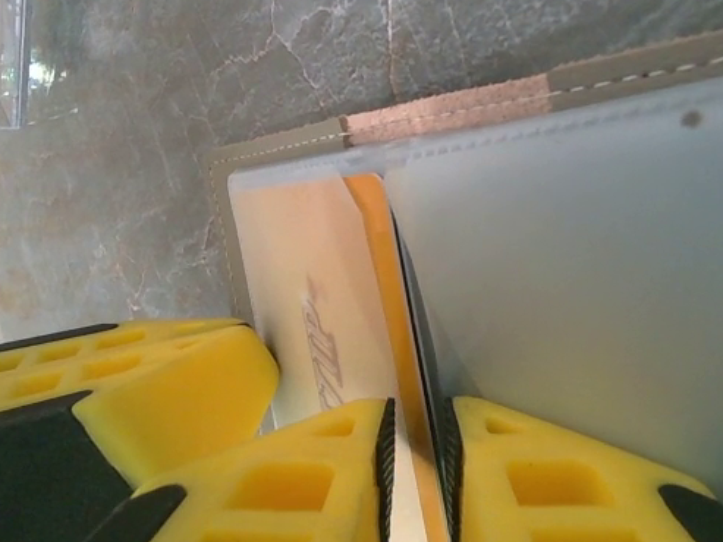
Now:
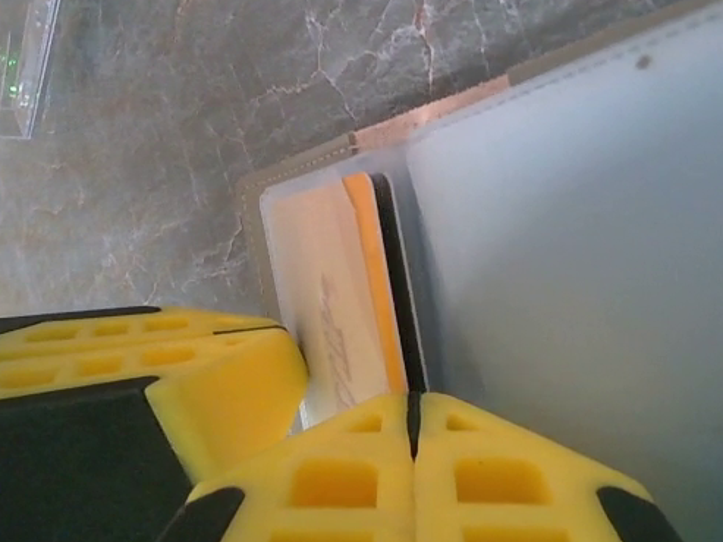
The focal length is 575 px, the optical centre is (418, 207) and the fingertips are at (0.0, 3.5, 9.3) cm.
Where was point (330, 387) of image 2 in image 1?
[313, 390]
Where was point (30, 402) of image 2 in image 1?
out of view
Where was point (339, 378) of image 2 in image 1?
[326, 382]
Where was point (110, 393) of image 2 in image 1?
[36, 413]
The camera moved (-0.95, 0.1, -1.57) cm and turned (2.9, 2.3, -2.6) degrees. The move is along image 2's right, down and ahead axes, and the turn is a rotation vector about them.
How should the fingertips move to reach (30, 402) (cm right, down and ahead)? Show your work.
Match in image 1: out of view, so can't triangulate
Depth by eye: about 9.1 cm
Right of the camera = (x - centre x) * depth / focal length = (30 - 418) * 9.1 / 575 = -6.1 cm
Down from the camera = (y - centre y) * depth / focal length = (402 - 207) * 9.1 / 575 = 3.1 cm
Offset = (right, down, depth) - fingertips = (-6.1, 3.1, 9.1) - (0.0, 3.5, 9.3) = (-6.1, -0.4, -0.2) cm
Between the fingers? no
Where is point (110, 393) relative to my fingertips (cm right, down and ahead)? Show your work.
Match in image 1: (36, 413)
Lens distortion: small
Without the rotation = (36, 413) rotated by (-2.9, -2.3, 2.6) degrees = (-16, 434)
Shift in x = -16 - 110 = -126 px
Pixels from centre = -16 - 418 = -434 px
Depth = (focal length * move right - pixels from centre * move ahead) / shift = (575 * (-0.95) - (-434) * (-1.57)) / (-126) = (-546.25 - 681.38) / (-126) = -1227.63 / (-126) = 9.7 cm
Right of the camera = (x - centre x) * depth / focal length = (110 - 418) * 9.7 / 575 = -5.2 cm
Down from the camera = (y - centre y) * depth / focal length = (393 - 207) * 9.7 / 575 = 3.1 cm
Offset = (right, down, depth) - fingertips = (-5.2, 3.1, 9.7) - (0.0, 3.5, 9.3) = (-5.2, -0.4, 0.4) cm
Between the fingers? no
